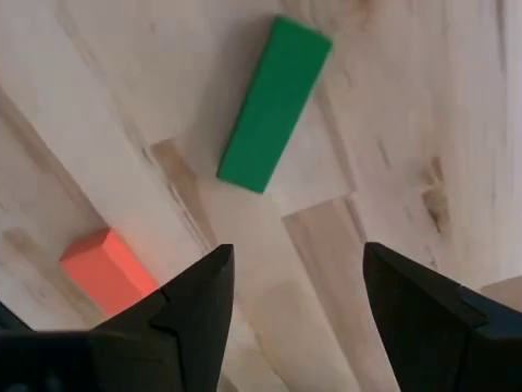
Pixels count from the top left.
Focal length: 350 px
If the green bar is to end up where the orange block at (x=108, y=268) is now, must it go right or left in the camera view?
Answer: Left
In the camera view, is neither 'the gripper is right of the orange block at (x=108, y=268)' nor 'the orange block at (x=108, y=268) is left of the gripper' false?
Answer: Yes
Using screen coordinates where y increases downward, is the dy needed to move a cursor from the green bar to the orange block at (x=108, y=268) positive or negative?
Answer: Positive
